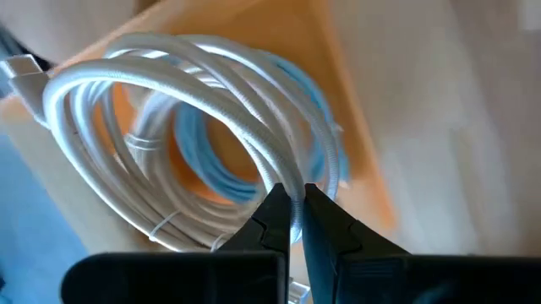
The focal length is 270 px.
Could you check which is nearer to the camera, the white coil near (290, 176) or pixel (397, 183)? The white coil near (290, 176)
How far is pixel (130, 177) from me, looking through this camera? 151 mm
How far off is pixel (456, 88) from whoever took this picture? 198 mm
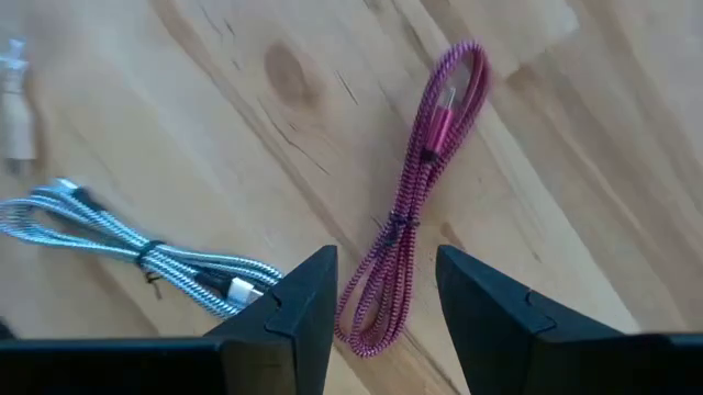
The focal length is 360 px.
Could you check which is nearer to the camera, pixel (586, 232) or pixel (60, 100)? Pixel (586, 232)
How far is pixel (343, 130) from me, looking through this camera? 165 mm
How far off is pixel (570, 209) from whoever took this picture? 155 mm
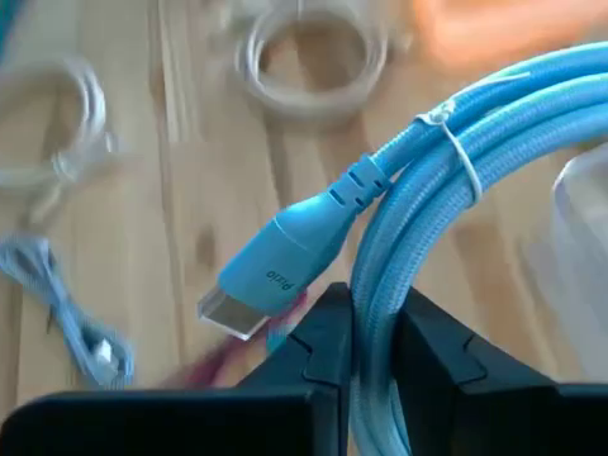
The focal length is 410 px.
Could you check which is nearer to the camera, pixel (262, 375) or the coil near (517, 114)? Pixel (262, 375)
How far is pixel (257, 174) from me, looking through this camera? 364 mm
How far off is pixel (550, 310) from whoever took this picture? 293 mm
